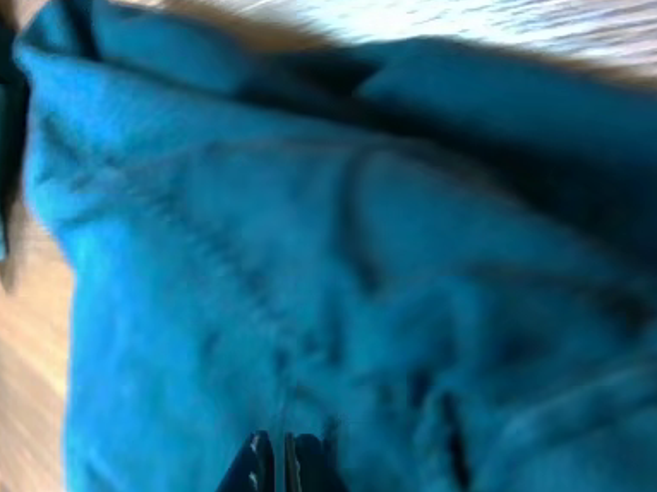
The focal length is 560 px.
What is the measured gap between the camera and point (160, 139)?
0.157 m

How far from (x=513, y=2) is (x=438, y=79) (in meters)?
0.019

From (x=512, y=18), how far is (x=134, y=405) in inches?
5.74

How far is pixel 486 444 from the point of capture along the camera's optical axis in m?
0.111

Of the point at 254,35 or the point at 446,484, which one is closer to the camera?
the point at 446,484

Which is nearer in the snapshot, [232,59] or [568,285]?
[568,285]

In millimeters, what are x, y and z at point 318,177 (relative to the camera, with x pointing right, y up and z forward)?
(-3, 15, 126)

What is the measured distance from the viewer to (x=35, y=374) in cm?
41.0

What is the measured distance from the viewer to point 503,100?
10.7 centimetres

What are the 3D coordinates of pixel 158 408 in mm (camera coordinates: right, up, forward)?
(-51, -49, 162)

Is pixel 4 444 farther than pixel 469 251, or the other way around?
pixel 4 444

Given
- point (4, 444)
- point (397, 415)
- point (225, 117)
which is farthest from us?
point (4, 444)

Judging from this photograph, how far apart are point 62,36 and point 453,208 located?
154 millimetres

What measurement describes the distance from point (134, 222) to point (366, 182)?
80 millimetres

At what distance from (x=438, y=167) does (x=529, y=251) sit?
0.024 meters

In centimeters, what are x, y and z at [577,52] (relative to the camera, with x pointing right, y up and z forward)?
(4.3, 3.3, 9.9)

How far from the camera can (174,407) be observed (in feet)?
0.518

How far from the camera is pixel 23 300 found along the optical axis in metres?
0.402

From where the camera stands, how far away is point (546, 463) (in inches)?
4.04

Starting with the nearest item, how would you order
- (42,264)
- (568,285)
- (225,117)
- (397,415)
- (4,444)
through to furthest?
1. (568,285)
2. (397,415)
3. (225,117)
4. (42,264)
5. (4,444)

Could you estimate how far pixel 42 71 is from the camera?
190 mm

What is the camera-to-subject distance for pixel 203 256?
0.497 ft

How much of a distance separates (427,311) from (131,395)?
0.104 metres
